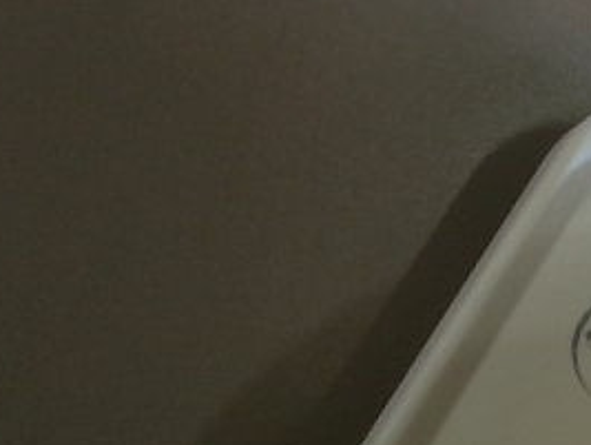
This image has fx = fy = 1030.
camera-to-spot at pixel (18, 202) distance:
17.4 cm
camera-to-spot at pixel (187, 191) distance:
18.6 cm
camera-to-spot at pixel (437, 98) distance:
21.0 cm
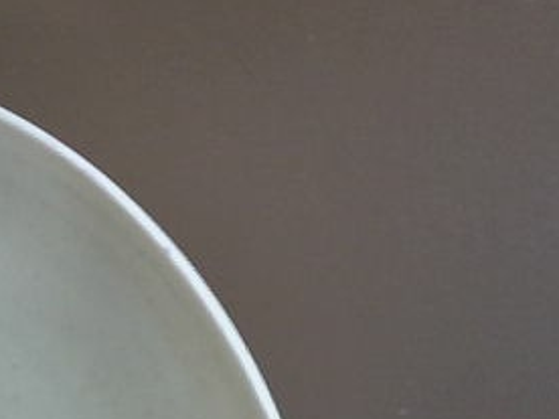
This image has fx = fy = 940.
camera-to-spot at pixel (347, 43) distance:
20.9 cm
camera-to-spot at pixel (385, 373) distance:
20.8 cm
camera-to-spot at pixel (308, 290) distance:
21.0 cm
